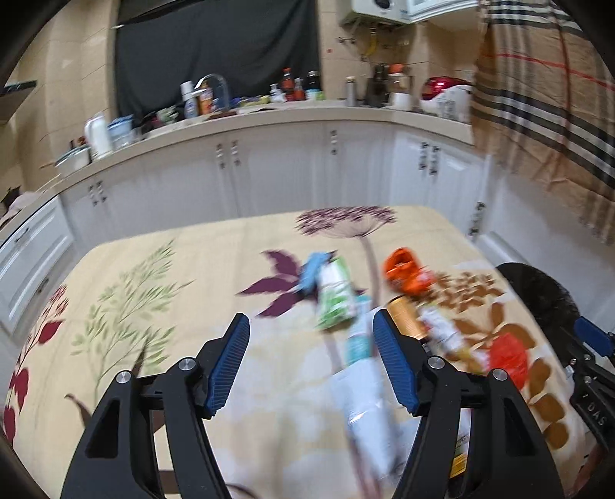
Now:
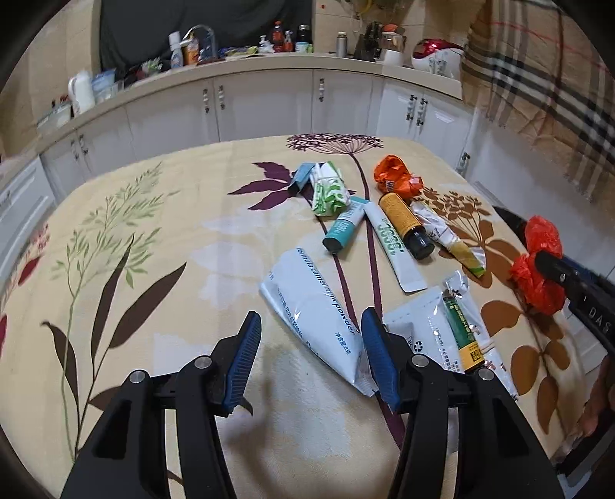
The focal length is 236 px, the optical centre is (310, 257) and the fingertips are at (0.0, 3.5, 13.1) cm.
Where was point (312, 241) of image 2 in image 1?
[320, 357]
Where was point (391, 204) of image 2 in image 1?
[399, 311]
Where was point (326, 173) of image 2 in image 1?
[333, 278]
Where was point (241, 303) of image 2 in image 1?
[254, 418]
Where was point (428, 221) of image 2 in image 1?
[435, 326]
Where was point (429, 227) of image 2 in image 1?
[436, 334]
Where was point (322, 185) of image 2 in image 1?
[328, 293]
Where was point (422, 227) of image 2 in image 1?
[429, 337]
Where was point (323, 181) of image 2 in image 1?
[329, 288]
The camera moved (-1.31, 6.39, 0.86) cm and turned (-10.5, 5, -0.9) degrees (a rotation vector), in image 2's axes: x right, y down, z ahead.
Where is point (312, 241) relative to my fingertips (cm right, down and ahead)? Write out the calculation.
Match in image 1: (320, 357)
Lens distortion: too large to triangulate
Estimated depth ~ 20.1 cm
Right of the camera = (x - centre x) * depth / focal length = (312 - 310) * 20.1 / 236 = 0.2 cm
Down from the camera = (y - centre y) * depth / focal length = (241 - 257) * 20.1 / 236 = -1.4 cm
From the fingertips = (right, down, depth) - fingertips = (0.2, -1.4, 20.1) - (0.0, 3.5, 13.1) = (0.2, -4.9, 7.0) cm
If I closed now, would that point be between the fingertips? no
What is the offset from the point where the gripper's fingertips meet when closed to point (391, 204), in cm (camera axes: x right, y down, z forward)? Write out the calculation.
Match in image 1: (399, 311)
Lens distortion: too large to triangulate
Estimated depth ~ 21.0 cm
Right of the camera ~ 7.6 cm
Down from the camera ~ -5.1 cm
From the fingertips = (right, down, depth) - fingertips = (7.6, -5.1, 21.0) - (0.0, 3.5, 13.1) = (7.6, -8.6, 7.9) cm
If I closed now, would that point be between the fingertips? no
